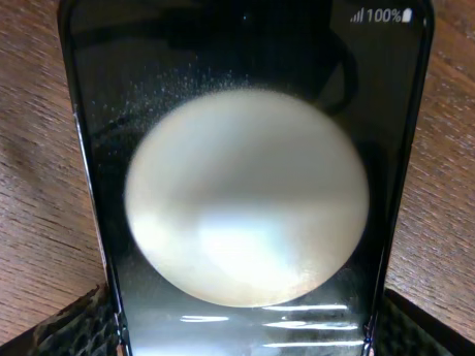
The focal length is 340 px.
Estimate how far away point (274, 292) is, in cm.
8.4
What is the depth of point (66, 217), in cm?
8.8
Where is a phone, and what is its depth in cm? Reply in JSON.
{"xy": [333, 52], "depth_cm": 6.4}
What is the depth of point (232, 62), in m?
0.06
